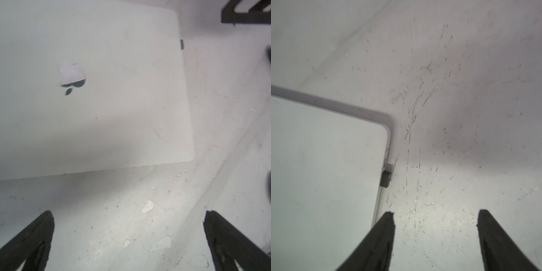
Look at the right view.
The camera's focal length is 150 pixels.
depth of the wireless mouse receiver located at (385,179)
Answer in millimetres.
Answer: About 156 millimetres
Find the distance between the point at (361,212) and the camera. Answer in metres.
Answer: About 0.161 metres
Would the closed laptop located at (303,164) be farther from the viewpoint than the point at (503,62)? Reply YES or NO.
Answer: YES
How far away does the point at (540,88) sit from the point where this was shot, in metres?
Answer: About 0.113 metres
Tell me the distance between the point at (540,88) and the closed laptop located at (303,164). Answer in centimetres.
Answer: About 23.9 centimetres
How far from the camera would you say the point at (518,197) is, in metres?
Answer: About 0.124 metres
